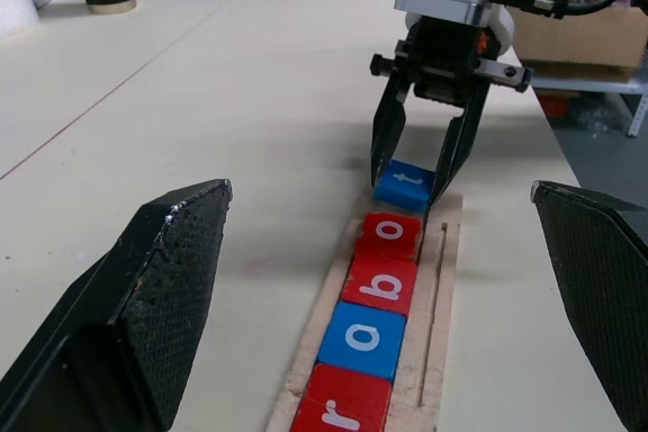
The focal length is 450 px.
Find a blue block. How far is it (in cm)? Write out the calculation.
Position in the image: (362, 336)
Edge pixels: (327, 330), (400, 349)
Size in the image = √((400 − 327)² + (349 − 330)²) = 75 px
Actual size ≈ 3.2 cm
Depth = focal length × actual size / size in the image = 450 × 3.2 / 75 = 19.2 cm
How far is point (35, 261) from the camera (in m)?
0.243
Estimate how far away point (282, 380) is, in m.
0.184
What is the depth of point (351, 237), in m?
0.247
